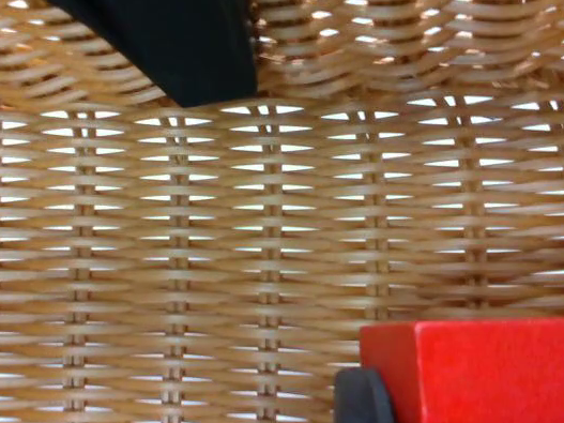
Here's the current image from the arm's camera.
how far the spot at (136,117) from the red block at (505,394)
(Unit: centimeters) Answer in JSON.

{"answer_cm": 13.4}

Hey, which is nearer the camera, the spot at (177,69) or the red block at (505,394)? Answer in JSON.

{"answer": "red block at (505,394)"}

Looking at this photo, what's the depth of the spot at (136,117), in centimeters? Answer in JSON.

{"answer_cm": 19.0}

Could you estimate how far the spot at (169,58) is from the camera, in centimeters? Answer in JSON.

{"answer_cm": 13.9}

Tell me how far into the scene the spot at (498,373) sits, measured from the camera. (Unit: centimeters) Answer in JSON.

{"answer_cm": 9.2}

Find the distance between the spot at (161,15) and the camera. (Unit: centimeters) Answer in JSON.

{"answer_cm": 12.5}

